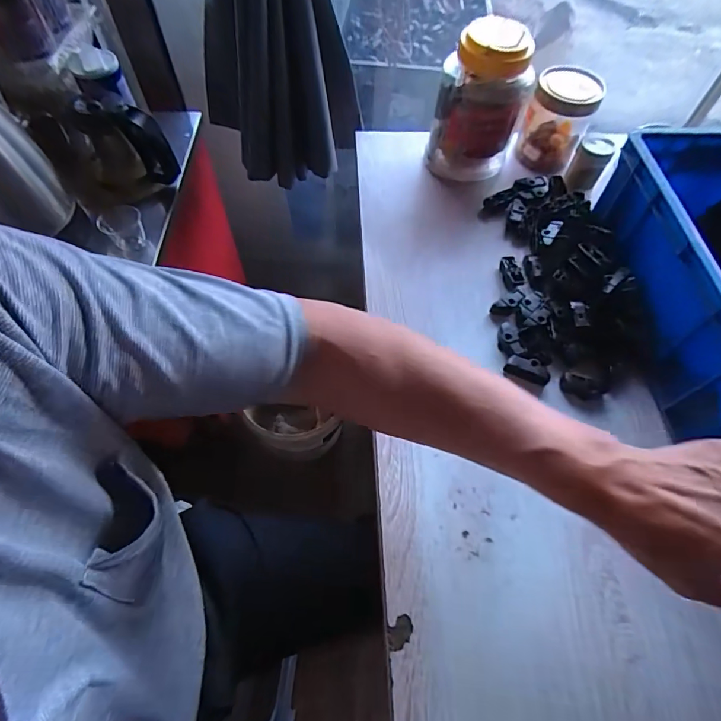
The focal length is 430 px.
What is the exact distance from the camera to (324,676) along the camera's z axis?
95.2cm

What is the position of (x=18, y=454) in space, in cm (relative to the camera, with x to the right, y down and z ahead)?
(-16.1, 4.4, 20.4)

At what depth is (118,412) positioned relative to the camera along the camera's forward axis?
261 mm

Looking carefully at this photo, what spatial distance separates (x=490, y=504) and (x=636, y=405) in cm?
20.0

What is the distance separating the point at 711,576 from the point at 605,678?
0.147 m

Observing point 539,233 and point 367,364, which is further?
point 539,233

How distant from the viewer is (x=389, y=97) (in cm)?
110.3

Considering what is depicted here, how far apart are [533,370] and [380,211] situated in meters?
0.306

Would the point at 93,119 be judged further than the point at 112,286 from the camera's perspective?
Yes

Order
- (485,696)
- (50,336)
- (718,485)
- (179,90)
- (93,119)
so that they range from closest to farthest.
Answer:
(50,336)
(718,485)
(485,696)
(93,119)
(179,90)

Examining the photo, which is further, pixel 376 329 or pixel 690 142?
pixel 690 142

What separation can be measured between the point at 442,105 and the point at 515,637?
0.587m

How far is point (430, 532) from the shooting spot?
1.280 ft

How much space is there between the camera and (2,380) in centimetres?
19.3

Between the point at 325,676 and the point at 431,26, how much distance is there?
1.636 metres

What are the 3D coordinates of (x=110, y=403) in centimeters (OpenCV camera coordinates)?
(-14.3, 2.5, 24.7)

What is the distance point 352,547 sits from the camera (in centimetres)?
59.4

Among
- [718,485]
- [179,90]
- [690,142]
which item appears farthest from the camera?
[179,90]

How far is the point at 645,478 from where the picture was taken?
27.9 cm

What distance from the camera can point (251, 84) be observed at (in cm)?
63.4

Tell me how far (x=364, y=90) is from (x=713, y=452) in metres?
1.138

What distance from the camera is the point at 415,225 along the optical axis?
1.994ft

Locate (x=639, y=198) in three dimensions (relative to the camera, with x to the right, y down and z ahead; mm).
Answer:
(311, -181, 480)
